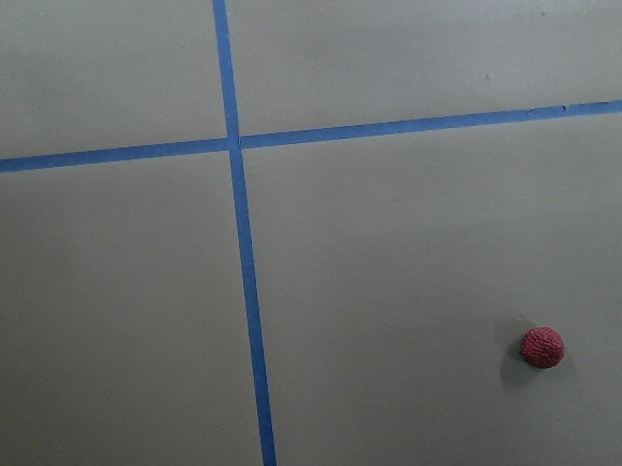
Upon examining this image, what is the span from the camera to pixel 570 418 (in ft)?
1.247

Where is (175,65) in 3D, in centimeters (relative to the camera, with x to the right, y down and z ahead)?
(-10.3, -12.8, 38.6)

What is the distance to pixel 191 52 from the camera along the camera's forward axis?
38.7cm

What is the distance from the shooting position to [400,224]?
0.385 meters

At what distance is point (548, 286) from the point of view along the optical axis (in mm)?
387

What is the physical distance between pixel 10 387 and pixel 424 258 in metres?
0.320

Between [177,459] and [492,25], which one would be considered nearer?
[177,459]

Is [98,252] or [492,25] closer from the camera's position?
[98,252]

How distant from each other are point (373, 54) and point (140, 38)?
0.179 metres

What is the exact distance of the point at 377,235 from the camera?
0.383m

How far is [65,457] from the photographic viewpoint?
36.1 cm

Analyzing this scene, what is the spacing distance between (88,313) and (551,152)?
37.6cm

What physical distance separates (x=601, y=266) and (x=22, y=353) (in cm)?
44.4

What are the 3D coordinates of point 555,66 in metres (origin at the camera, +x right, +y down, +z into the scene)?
(0.196, -0.134, 0.400)

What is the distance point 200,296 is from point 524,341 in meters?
0.244

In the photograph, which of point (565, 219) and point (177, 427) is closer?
point (177, 427)

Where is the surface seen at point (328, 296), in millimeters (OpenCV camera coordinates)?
(13, 48, 378)

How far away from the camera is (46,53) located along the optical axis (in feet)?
1.253

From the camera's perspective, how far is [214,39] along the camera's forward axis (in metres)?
0.388

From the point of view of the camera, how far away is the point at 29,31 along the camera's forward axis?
382 millimetres

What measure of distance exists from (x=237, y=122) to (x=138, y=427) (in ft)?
0.782
